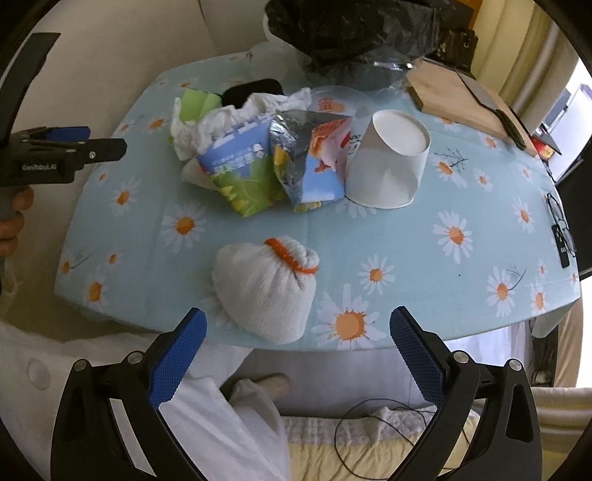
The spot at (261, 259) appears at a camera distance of 0.166 metres.
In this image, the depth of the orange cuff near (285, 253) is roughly 0.166 metres.
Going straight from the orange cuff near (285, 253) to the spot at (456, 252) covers 0.191 metres.
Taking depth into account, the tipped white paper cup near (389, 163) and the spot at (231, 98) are 0.209 metres apart.
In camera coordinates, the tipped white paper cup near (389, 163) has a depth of 0.166 metres.
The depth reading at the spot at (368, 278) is 0.203 metres.
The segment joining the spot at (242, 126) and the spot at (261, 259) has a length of 0.114 metres.
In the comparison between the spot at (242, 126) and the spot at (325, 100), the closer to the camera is the spot at (242, 126).
